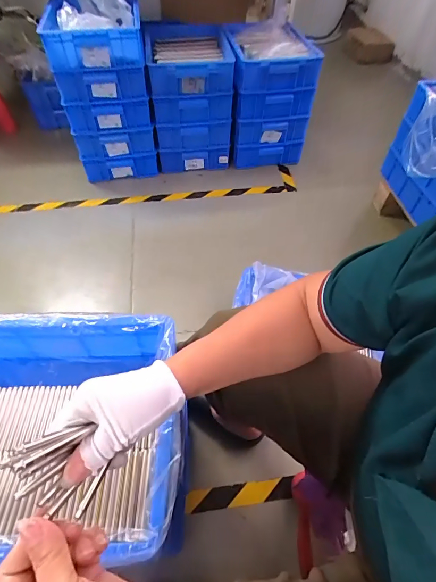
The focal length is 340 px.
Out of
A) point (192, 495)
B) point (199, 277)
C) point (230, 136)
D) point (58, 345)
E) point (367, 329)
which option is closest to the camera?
point (367, 329)

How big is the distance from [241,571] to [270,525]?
0.325ft

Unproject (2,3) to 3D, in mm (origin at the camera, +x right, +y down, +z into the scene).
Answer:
(-1172, -1563, 1856)

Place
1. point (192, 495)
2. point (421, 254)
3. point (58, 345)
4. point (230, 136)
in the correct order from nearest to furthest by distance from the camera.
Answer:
point (421, 254) < point (58, 345) < point (192, 495) < point (230, 136)

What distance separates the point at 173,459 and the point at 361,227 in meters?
1.151

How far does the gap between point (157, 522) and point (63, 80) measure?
1.175m

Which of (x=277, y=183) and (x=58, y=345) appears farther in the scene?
(x=277, y=183)

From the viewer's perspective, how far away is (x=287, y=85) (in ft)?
3.921

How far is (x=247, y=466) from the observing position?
0.777m

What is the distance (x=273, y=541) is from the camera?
0.710 meters

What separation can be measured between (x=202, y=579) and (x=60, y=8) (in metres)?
1.472

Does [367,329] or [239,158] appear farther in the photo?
[239,158]

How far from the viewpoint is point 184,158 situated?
138.0 centimetres

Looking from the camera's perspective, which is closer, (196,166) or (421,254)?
(421,254)

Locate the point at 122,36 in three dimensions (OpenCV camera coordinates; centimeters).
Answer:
(-26.3, -69.9, 93.7)

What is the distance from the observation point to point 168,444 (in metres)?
0.418

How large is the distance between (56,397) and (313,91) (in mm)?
1361

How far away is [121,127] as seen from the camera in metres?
1.189

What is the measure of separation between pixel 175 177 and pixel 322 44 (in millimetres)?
1685

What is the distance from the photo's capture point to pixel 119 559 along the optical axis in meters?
0.348

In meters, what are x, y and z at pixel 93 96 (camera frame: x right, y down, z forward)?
(-0.392, -0.614, 1.076)

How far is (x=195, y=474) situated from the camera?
76.0cm

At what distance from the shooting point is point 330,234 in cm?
130.4
